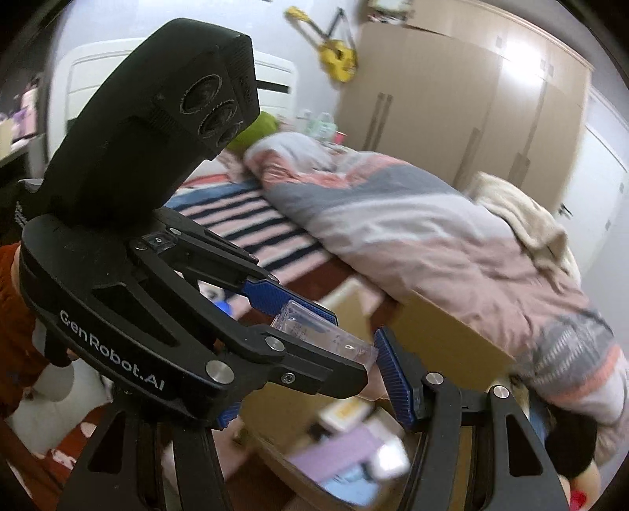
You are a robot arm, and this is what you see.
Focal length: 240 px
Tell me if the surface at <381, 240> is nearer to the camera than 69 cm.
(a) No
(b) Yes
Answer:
(b) Yes
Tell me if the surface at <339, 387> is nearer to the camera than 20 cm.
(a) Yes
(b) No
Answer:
(a) Yes
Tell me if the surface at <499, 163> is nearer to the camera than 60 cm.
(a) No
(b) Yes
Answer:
(a) No
